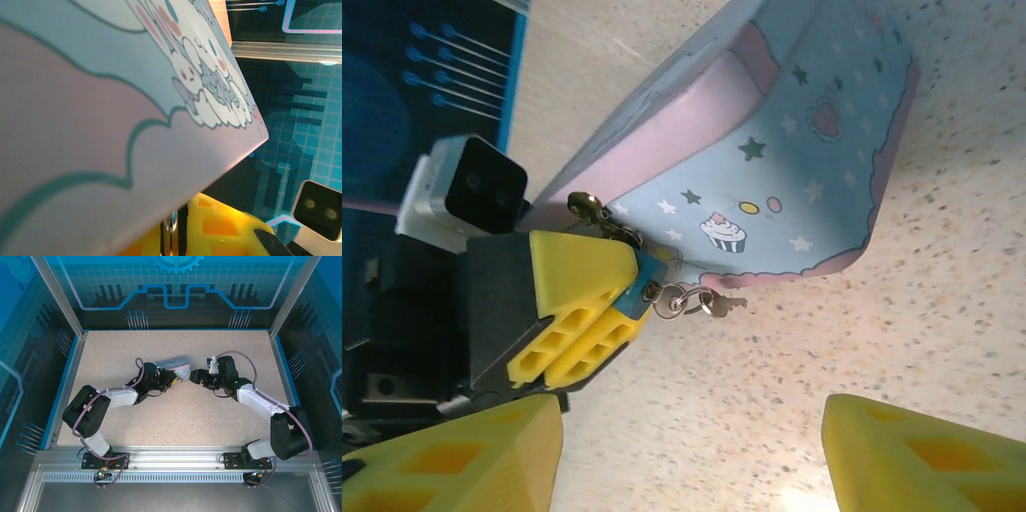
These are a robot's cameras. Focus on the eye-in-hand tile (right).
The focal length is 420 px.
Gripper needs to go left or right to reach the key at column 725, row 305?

From what I can see, right.

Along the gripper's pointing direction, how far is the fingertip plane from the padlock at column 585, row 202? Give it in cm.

Close to 8.9 centimeters.

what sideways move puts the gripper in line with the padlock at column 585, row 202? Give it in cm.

Approximately 4.1 centimeters left.

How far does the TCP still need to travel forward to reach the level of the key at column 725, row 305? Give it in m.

Something like 0.079 meters.

